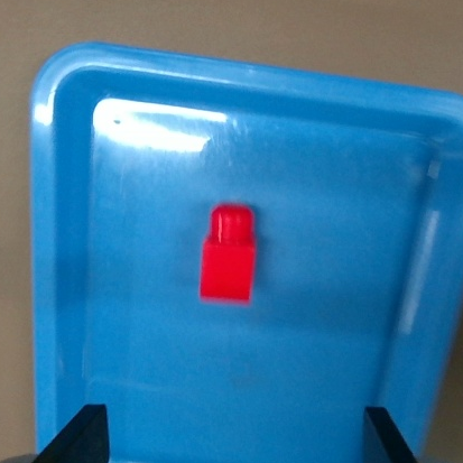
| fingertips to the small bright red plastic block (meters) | 0.118 |
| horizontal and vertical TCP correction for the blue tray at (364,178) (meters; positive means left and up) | (-0.075, +0.109) |
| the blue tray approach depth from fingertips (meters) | 0.122 |
